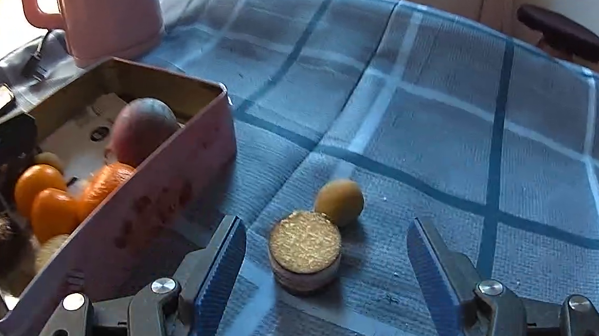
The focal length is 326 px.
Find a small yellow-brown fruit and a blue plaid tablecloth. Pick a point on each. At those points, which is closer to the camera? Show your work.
Small yellow-brown fruit: at (340, 202), depth ≈ 17.3 cm
Blue plaid tablecloth: at (454, 117), depth ≈ 26.3 cm
Comparison: 17.3 < 26.3
Closer: small yellow-brown fruit
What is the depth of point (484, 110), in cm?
26.8
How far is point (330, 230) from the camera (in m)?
0.147
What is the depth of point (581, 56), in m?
1.394
